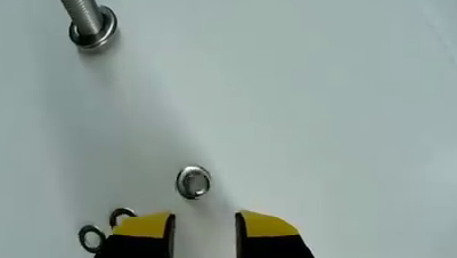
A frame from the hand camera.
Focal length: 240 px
Looking at this photo, what's the depth of the small metal washer located at 193,178? I need it in centimeters.
14.2 cm

how wide would u say the small metal washer located at 193,178 is
I need it in centimeters.
2.1 cm

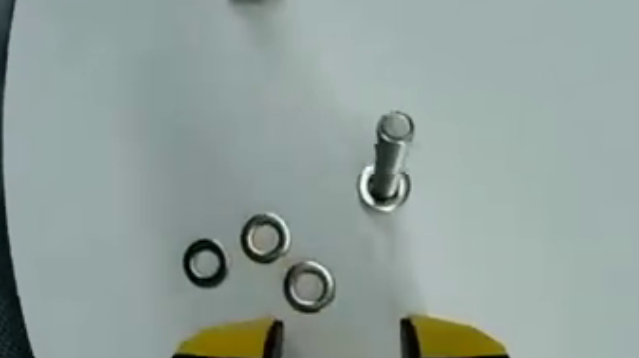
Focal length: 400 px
Looking at this photo, what's the depth of the small steel washer located at 266,220? I need it in centimeters.
15.4 cm

how wide would u say the small steel washer located at 266,220 is
I need it in centimeters.
1.9 cm

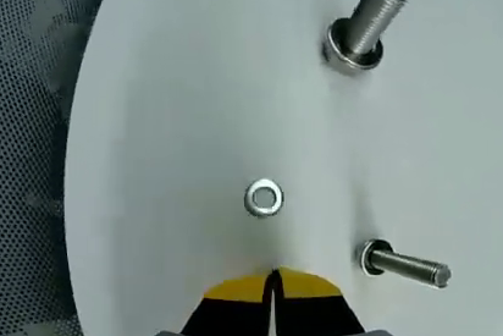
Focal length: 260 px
Looking at this photo, what's the depth of the small metal washer located at 260,211? I need it in centimeters.
12.9 cm

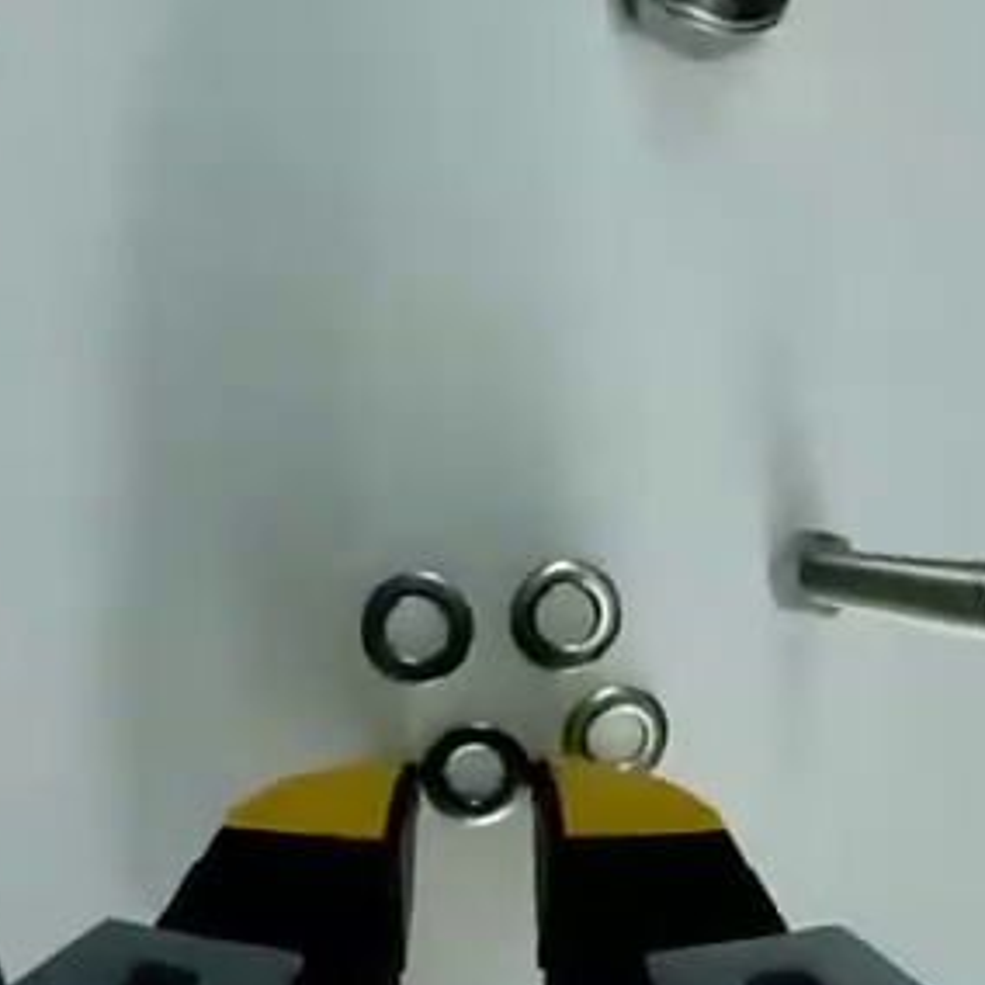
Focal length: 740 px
Looking at this photo, what's the depth of the small steel washer located at 407,587? I need it in centimeters.
12.6 cm

